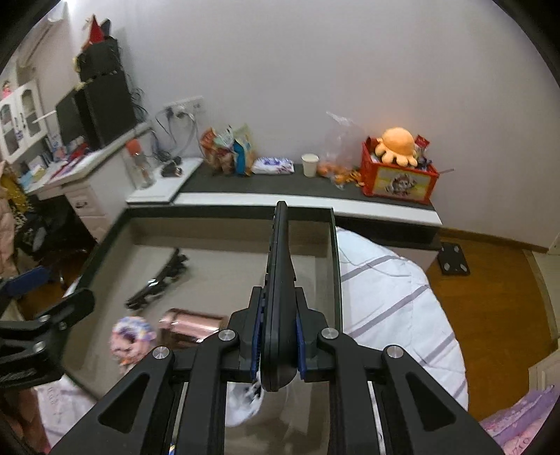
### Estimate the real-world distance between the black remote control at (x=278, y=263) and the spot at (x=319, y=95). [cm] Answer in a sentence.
They're about 93.0 cm apart.

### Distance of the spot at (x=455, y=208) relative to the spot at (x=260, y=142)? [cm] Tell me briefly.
Straight line: 122.8 cm.

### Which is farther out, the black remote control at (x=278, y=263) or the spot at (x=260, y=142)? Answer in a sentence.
The spot at (x=260, y=142), it's more distant.

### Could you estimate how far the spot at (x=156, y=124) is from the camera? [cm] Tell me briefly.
95.2 cm, roughly.

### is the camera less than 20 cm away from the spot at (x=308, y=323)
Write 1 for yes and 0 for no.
1

